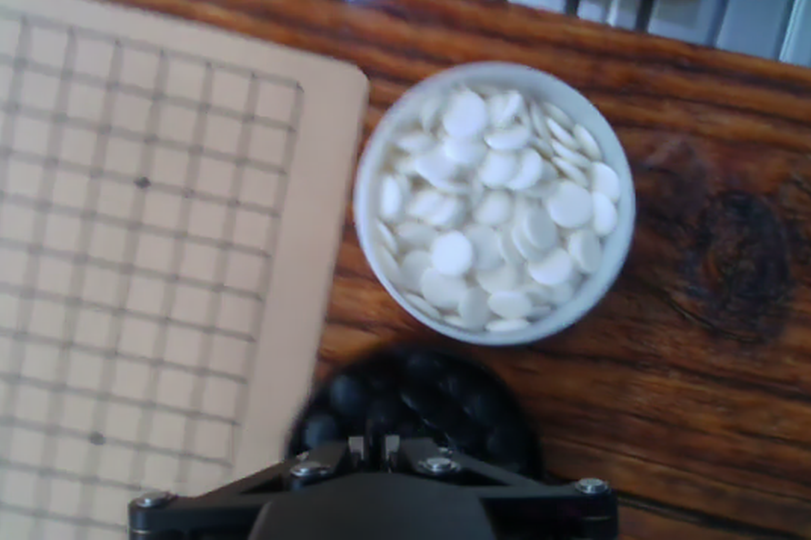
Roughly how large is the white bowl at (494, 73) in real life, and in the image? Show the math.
Actual span ≈ 13.2 cm
Opposite edges: (395, 103), (595, 304)
Span in the image = √((595 - 395)² + (304 - 103)²) = 284 px
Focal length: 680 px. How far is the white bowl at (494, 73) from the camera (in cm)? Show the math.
Depth = focal length × actual span / span in the image = 680 × 13.2 / 284 = 31.6 cm
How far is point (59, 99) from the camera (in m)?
0.351
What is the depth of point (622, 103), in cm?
36.9
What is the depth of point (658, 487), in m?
0.380
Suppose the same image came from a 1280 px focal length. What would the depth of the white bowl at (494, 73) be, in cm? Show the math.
Depth = focal length × actual span / span in the image = 1280 × 13.2 / 284 = 59.5 cm
